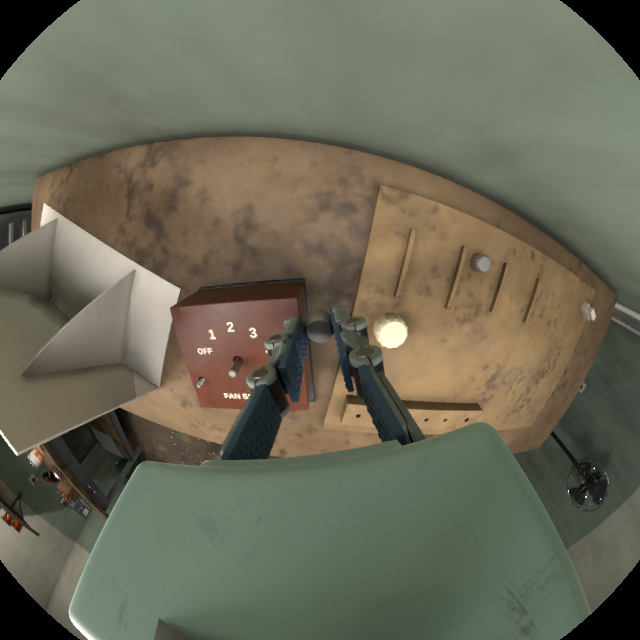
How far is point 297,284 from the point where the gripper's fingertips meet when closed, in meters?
0.097

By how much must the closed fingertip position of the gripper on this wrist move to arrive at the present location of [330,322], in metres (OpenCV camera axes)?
(0.009, -0.010, 0.008)

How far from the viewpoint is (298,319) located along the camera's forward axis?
177mm

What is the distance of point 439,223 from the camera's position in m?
0.234

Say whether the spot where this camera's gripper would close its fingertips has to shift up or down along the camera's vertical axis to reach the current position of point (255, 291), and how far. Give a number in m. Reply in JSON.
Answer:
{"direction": "up", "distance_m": 0.040}

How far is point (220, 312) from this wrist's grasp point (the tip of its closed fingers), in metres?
0.100

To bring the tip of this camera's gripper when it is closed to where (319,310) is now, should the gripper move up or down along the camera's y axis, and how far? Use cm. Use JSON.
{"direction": "up", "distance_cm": 1.9}

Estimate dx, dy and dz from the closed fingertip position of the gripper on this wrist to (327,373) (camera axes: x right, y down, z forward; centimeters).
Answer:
(1.1, 6.0, 15.0)

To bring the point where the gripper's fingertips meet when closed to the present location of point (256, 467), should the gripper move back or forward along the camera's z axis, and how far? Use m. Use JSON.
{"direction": "back", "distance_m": 0.125}

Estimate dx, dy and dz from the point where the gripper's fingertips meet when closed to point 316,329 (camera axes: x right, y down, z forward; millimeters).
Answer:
(-2, -5, 8)

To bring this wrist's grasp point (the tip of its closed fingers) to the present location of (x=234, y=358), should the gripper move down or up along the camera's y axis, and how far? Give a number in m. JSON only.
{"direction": "down", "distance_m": 0.027}

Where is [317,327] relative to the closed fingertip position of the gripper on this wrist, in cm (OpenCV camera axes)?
(-0.1, -0.6, 0.7)

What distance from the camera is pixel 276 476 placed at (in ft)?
0.134

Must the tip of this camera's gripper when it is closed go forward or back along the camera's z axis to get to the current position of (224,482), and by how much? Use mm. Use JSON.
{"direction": "back", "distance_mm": 129}

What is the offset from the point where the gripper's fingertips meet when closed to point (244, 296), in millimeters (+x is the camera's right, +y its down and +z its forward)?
(-71, -34, 50)

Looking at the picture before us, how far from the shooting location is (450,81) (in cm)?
7.0

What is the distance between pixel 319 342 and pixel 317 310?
0.025m

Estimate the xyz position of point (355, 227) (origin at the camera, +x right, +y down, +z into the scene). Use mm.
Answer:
(39, -102, 251)

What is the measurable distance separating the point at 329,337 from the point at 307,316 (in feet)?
0.077

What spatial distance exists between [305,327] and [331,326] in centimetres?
1.9
